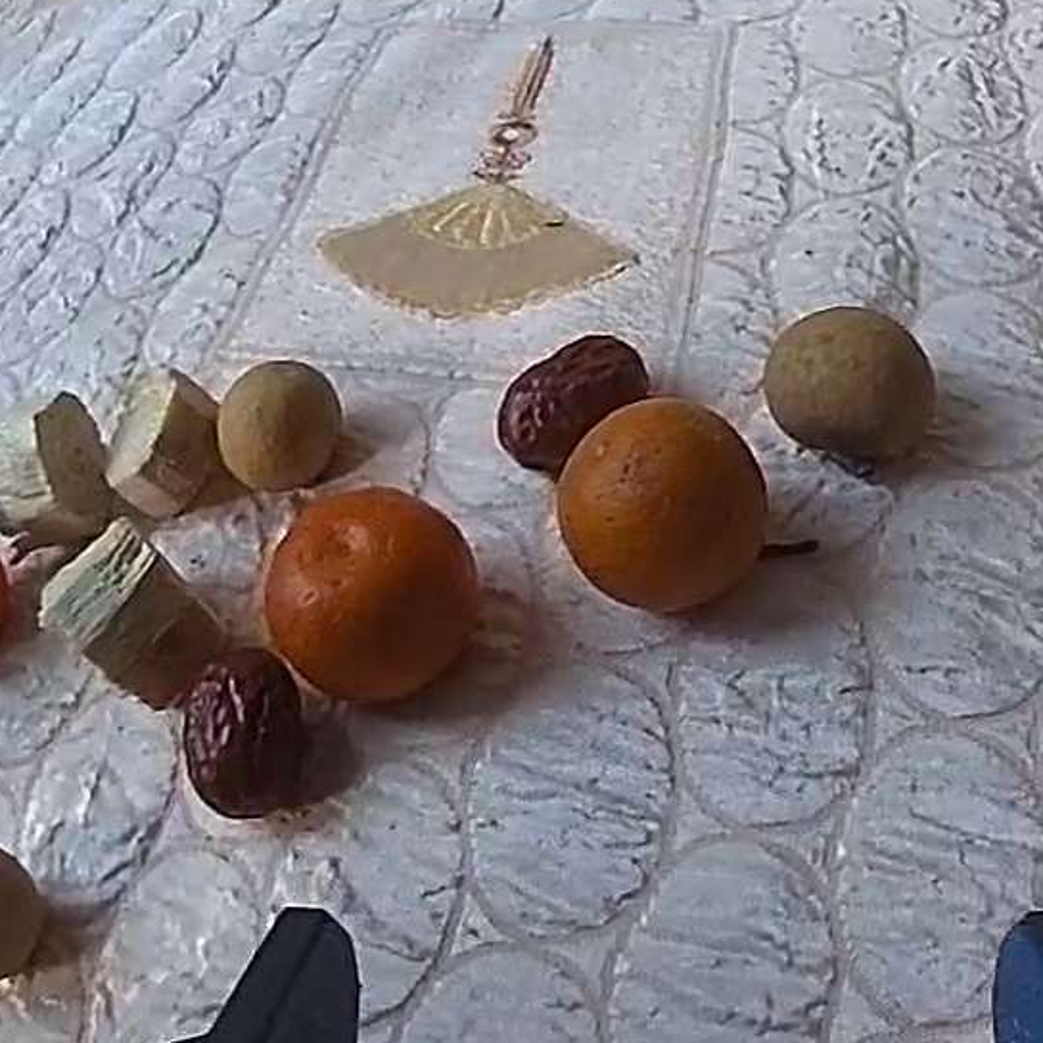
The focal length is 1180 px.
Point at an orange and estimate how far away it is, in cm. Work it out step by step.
Position in the image: (374, 589)
Endpoints: (312, 685), (429, 505)
Span in pixels = sqrt((429 - 312)^2 + (685 - 505)^2) = 215 px
True span: about 3.3 cm
Depth = focal length * true span / span in pixels = 1180 * 3.3 / 215 = 18.1 cm
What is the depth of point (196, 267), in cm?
26.3
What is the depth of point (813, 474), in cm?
20.2
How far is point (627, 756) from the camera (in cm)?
18.1
